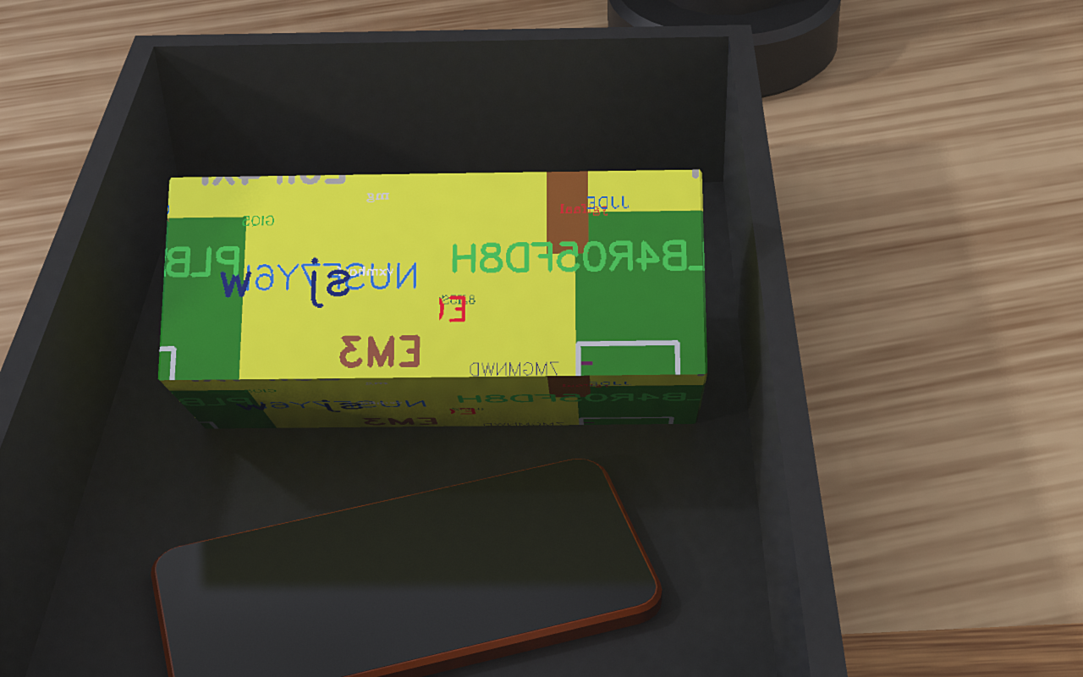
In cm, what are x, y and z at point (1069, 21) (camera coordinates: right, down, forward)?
(26.4, -15.9, 90.0)

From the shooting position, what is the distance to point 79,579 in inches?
24.06

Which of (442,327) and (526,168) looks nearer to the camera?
(442,327)

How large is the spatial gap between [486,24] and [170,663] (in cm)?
44.5

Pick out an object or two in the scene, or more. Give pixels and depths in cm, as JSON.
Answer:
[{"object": "box", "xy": [436, 299], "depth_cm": 60.6}]

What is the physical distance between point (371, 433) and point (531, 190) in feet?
0.379

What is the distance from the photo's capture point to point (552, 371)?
1.962 ft

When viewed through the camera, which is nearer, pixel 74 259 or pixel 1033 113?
pixel 74 259

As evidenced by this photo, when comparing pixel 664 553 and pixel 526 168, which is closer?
pixel 664 553

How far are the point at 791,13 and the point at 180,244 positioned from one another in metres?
0.353

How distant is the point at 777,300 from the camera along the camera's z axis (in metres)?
0.603

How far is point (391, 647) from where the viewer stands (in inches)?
22.51

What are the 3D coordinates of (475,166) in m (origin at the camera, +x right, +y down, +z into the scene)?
(-0.029, -0.075, 0.787)

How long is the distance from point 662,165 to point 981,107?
6.49 inches

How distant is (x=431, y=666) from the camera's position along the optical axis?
56.9 cm

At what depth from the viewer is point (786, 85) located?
2.780ft

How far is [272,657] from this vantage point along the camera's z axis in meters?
0.570

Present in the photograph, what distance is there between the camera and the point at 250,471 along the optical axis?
0.651 meters
